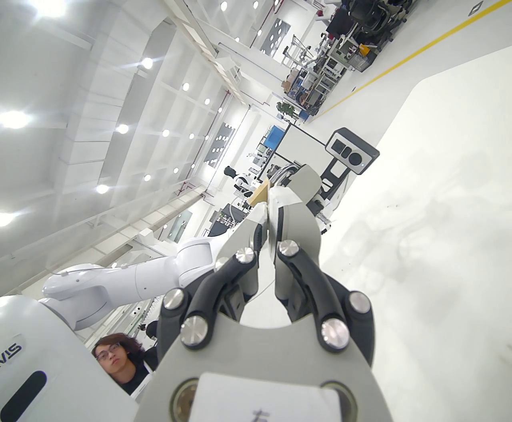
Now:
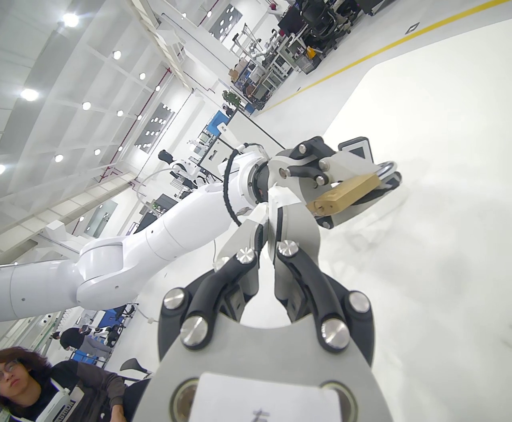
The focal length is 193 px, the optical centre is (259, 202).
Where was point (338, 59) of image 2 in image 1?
[395, 52]
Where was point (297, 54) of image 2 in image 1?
[349, 53]
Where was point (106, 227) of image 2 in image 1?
[184, 233]
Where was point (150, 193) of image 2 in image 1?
[218, 203]
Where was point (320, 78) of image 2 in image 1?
[377, 75]
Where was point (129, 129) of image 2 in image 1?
[199, 148]
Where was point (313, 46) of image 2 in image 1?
[366, 42]
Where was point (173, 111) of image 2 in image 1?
[233, 128]
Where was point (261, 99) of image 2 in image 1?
[315, 104]
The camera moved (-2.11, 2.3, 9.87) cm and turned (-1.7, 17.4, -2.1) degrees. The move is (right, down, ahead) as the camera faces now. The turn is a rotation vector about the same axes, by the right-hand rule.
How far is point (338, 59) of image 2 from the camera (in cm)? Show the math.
In image 1: (395, 52)
Lens distortion: too large to triangulate
Depth by eye ≈ 296.2 cm
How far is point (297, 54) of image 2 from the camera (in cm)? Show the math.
In image 1: (349, 53)
Lens distortion: too large to triangulate
Depth by eye ≈ 367.9 cm
